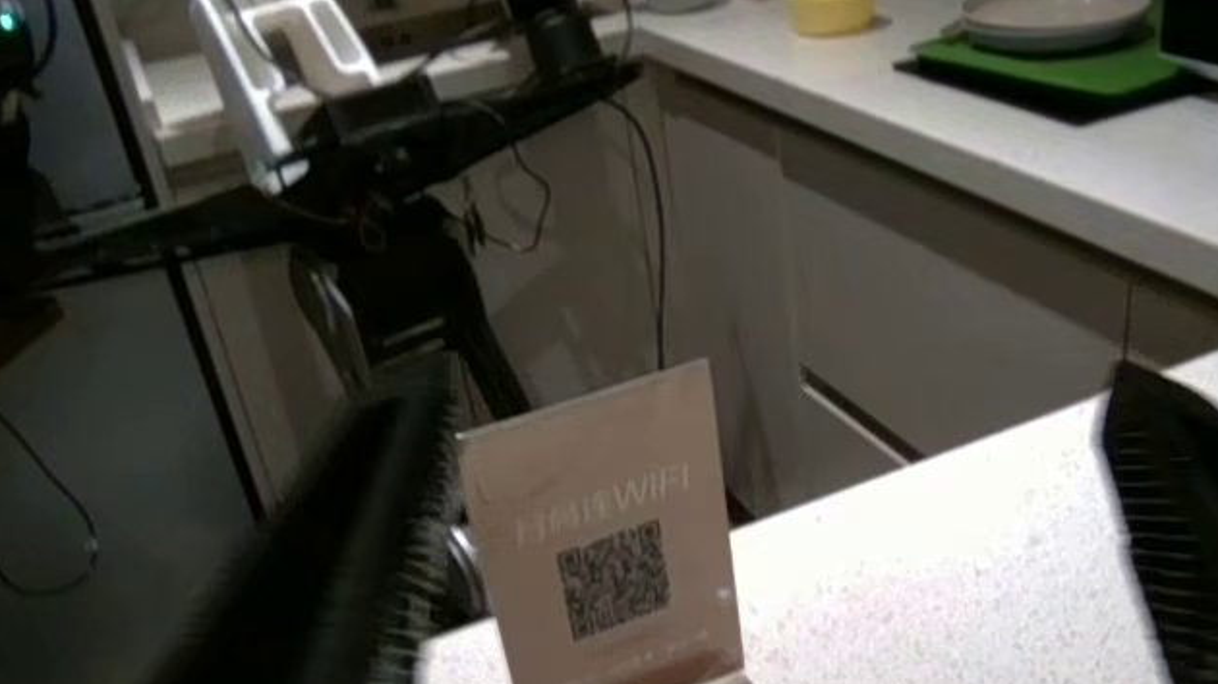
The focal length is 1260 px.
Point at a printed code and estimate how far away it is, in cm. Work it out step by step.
Location: (609, 569)
Edges: (564, 598), (665, 563)
Size in the image = sqrt((665 - 564)^2 + (598 - 563)^2) = 107 px
True size: about 4.2 cm
Distance from the camera = focal length * true size / size in the image = 1260 * 4.2 / 107 = 49.5 cm
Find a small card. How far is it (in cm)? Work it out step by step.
Location: (592, 478)
Edges: (488, 590), (727, 527)
Size in the image = sqrt((727 - 488)^2 + (590 - 527)^2) = 247 px
True size: about 9.9 cm
Distance from the camera = focal length * true size / size in the image = 1260 * 9.9 / 247 = 50.5 cm
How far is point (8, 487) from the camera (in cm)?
158.5
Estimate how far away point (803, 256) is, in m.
1.524
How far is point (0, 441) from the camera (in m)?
1.554
